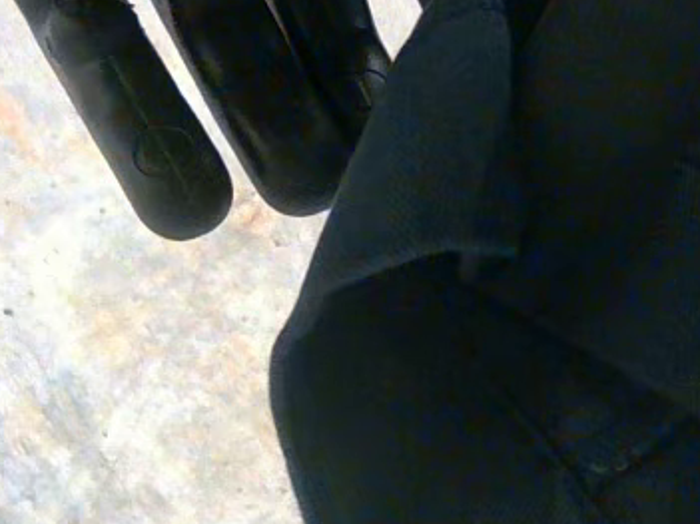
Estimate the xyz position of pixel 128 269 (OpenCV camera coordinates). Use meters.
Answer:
(-0.177, 0.006, 0.638)

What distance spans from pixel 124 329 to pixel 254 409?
0.122m

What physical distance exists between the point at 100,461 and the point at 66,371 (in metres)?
0.077

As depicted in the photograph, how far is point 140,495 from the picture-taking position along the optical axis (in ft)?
2.125

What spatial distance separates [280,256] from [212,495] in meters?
0.201

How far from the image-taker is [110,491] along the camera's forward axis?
2.126ft

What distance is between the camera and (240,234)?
2.082 ft

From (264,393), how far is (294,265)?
4.17 inches

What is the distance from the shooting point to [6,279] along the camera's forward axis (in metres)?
0.640

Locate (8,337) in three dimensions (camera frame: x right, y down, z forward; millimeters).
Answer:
(-272, 60, 642)

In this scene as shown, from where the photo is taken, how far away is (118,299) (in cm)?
63.9

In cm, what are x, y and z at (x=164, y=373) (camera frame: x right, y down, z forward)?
(-14.8, 8.9, 64.2)

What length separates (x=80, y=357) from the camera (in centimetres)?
64.2

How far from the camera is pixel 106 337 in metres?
0.641

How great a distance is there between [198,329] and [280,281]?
0.076 metres

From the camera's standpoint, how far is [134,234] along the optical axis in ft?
2.086

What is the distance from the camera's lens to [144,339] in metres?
0.641
